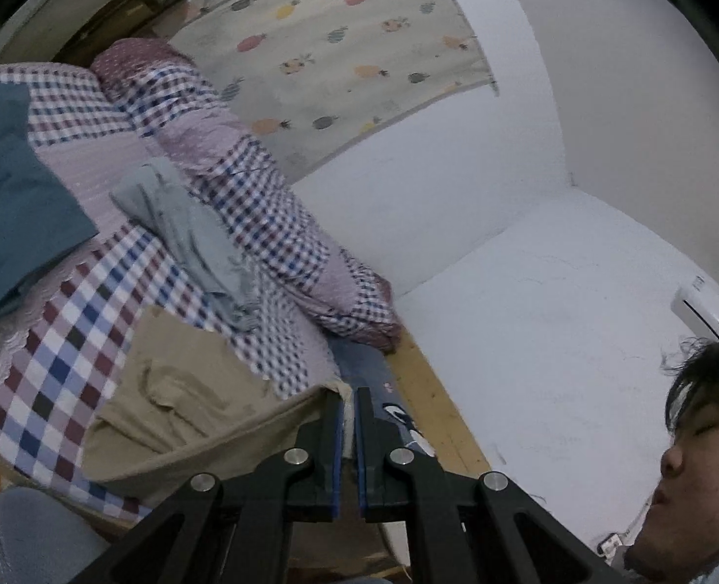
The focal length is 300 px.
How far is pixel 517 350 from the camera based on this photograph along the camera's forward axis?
1427 mm

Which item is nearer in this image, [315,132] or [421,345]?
[315,132]

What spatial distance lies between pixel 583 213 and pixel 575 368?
1.357 metres

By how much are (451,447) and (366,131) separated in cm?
160.6

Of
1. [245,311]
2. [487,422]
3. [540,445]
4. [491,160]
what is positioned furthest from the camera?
[491,160]

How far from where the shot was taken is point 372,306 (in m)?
1.480

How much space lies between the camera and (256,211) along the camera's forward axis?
3.356 ft

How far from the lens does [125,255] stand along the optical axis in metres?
0.404

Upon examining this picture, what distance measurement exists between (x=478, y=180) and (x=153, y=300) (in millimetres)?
1924

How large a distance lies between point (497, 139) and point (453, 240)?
772 millimetres

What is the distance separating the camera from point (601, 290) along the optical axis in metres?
1.371

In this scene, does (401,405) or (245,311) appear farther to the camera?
(401,405)

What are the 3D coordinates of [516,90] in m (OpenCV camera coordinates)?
(1.056, -1.371, 1.481)

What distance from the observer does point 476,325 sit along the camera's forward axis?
1.656 metres

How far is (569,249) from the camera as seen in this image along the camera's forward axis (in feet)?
5.509

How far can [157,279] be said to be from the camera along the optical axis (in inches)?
18.78

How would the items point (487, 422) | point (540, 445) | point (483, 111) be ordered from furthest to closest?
point (483, 111), point (487, 422), point (540, 445)

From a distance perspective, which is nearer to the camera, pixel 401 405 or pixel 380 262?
pixel 401 405

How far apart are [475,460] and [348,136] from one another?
5.446 ft

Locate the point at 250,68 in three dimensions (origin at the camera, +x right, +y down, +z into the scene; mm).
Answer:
(-497, -1089, 1082)

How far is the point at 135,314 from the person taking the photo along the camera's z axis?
356 mm

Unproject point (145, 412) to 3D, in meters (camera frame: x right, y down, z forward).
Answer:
(-0.256, 0.140, 0.274)

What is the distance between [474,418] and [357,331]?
28.54 inches
